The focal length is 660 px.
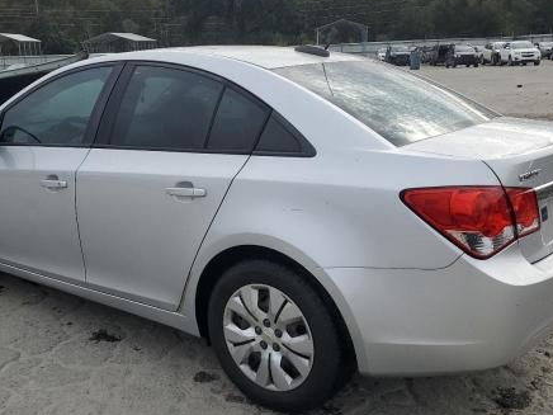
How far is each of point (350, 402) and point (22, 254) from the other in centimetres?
212

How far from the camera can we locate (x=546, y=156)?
2.71 meters

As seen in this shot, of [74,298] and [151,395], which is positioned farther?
[74,298]

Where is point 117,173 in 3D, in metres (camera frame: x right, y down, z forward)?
(-0.79, -0.17, 3.24)

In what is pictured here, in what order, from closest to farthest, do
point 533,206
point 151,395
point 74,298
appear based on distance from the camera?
point 533,206, point 151,395, point 74,298

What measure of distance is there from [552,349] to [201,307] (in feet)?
6.14

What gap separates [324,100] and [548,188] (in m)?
0.98

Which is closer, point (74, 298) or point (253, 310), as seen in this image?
point (253, 310)

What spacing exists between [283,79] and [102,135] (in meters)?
1.07

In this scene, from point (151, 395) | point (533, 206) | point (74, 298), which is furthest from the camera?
point (74, 298)

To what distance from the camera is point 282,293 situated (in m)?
2.74

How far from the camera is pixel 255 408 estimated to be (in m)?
3.00

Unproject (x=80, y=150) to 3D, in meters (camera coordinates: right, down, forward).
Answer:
(-1.05, -0.31, 3.48)

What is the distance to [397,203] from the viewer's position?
2.47 metres

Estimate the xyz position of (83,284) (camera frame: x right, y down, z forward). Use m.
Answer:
(-1.06, 0.42, 3.56)

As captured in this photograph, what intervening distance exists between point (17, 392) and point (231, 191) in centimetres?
147

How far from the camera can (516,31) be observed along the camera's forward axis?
81.5m

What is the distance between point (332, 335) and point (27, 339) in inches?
77.7

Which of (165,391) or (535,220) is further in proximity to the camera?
(165,391)

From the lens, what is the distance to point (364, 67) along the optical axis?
3579 mm

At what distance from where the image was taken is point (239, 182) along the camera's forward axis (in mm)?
2833

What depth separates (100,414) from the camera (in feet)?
9.68

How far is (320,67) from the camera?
10.9ft
